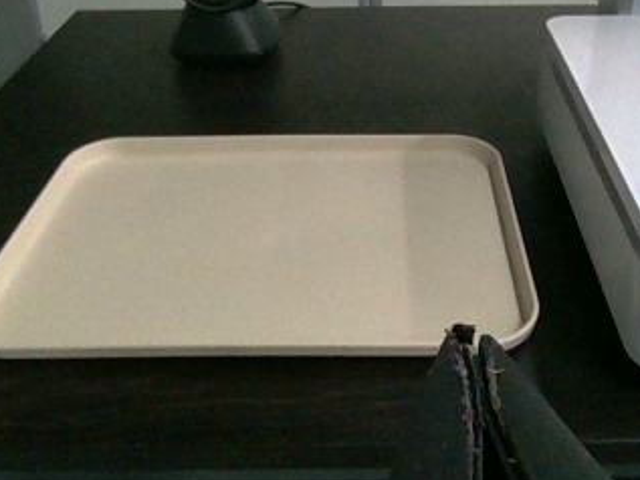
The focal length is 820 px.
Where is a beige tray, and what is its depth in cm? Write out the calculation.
Location: (328, 243)
Endpoints: (7, 246), (521, 246)
Size in pixels = 521 - 7 = 514 px
Physical size ≈ 30.3 cm
Distance from the camera = focal length × physical size / size in pixels = 820 × 30.3 / 514 = 48.3 cm
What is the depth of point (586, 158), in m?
0.46
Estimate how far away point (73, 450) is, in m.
0.36
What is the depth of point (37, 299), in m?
0.45
